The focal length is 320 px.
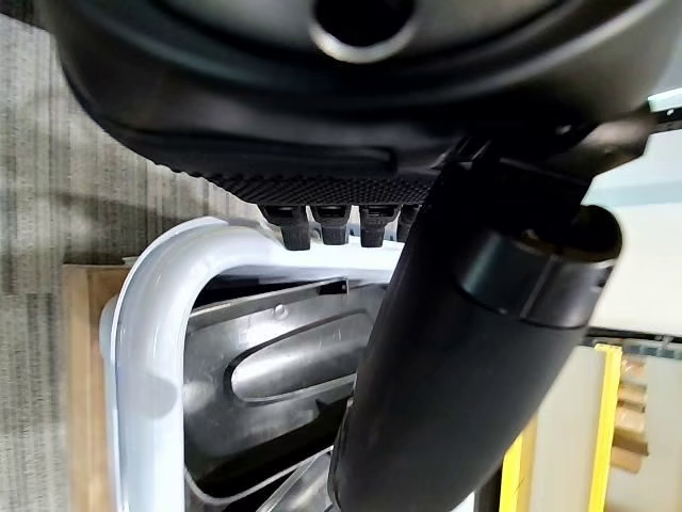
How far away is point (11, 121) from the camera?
42.2cm

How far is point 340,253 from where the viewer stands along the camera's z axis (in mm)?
221

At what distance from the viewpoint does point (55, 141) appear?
0.456 m

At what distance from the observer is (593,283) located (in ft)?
0.217

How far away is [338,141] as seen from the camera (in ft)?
0.207

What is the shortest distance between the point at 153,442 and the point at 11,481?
1.657 feet

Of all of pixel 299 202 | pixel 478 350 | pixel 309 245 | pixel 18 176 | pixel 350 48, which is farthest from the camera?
pixel 18 176

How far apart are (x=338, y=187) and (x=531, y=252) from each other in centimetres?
5.1

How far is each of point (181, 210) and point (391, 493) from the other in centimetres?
60.8

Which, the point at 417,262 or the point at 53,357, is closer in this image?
the point at 417,262

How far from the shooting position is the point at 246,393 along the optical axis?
248 mm

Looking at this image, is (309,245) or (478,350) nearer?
(478,350)

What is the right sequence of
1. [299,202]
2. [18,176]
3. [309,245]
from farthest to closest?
1. [18,176]
2. [309,245]
3. [299,202]

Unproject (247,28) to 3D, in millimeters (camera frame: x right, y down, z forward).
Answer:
(-15, -34, 46)

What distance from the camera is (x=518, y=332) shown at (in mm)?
72

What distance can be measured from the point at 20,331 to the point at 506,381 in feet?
2.046

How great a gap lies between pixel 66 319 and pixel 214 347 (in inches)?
16.24

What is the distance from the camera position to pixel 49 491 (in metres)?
0.472

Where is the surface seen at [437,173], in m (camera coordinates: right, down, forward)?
(0.018, -0.022, 0.073)

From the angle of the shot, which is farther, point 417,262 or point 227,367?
point 227,367

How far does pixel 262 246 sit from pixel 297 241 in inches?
1.00

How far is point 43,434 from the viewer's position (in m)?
0.465

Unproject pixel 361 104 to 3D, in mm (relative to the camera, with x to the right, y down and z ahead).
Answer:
(1, -29, 56)
